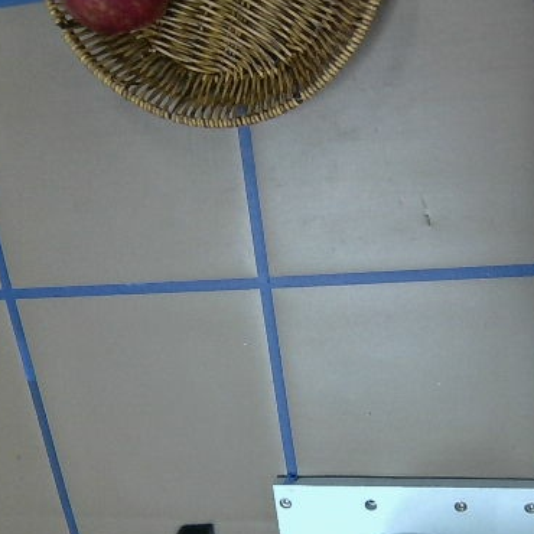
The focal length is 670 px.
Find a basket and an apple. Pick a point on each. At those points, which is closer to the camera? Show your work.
Basket: pixel (240, 49), depth ≈ 48.9 cm
Apple: pixel (108, 5), depth ≈ 43.1 cm
Depths: 43.1 < 48.9
Closer to the camera: apple
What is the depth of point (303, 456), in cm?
60.5
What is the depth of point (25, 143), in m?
0.55
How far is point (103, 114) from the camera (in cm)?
52.6
